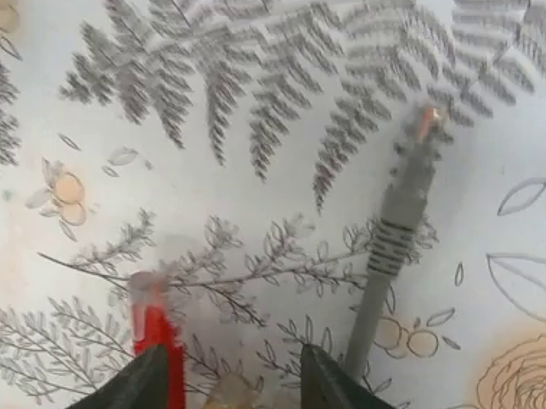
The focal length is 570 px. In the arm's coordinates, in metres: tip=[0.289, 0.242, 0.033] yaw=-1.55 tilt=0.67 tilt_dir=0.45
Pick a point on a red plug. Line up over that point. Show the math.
Red plug: pixel (149, 297)
Where the gripper would land: (257, 331)
Error right in the picture: about -0.035 m
Error up in the picture: about 0.008 m
Picture right, in the arm's axes = (cos(yaw), sin(yaw)) = (cos(-1.55), sin(-1.55)) = (0.021, -1.000)
Picture up, in the arm's axes = (-sin(yaw), cos(yaw)) = (1.000, 0.021)
Move = error right * picture right + error up * picture up = -0.035 * (0.021, -1.000) + 0.008 * (1.000, 0.021) = (0.007, 0.035) m
Goal = tip + move = (0.289, 0.242) + (0.007, 0.035) = (0.296, 0.277) m
Distance to move = sqrt(0.007^2 + 0.035^2) = 0.036 m
Lined up to begin with (within 0.02 m)? 0.036 >= 0.02, so no
